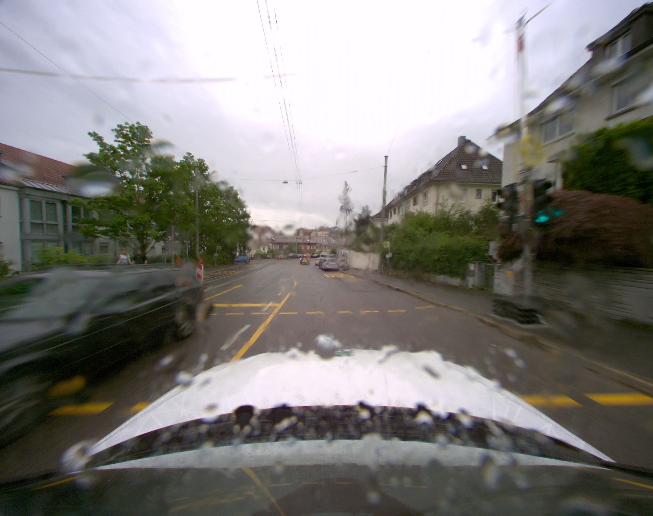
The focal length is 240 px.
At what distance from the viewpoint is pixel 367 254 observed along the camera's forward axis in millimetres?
27124

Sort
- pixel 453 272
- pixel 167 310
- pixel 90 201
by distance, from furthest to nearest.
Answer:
pixel 90 201 > pixel 453 272 > pixel 167 310

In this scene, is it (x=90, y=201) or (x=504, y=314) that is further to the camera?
(x=90, y=201)

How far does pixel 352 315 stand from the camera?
6.67 meters

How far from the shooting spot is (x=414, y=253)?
14.9 metres

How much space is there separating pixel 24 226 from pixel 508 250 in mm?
26719

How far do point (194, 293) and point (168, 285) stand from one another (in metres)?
0.83

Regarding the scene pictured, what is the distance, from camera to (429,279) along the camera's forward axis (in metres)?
13.6

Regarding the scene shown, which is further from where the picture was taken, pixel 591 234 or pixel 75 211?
pixel 75 211

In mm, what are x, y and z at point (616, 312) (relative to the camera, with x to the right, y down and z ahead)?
(6070, 1163, 5195)

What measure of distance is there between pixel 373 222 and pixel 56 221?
148 feet

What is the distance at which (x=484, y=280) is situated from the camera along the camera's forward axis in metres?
10.2

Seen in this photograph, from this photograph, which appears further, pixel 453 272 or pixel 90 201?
pixel 90 201

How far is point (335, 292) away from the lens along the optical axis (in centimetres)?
1128

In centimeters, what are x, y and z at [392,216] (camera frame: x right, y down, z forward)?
(1016, -659, 4057)

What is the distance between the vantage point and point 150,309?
144 inches

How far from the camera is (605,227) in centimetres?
494

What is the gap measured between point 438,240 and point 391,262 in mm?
6272

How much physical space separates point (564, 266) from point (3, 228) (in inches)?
1086

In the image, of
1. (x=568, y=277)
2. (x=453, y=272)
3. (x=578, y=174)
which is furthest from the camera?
(x=453, y=272)

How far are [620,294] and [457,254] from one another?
5792mm

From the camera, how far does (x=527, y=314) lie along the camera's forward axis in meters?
4.84

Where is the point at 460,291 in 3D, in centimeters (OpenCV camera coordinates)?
(497, 132, 940)
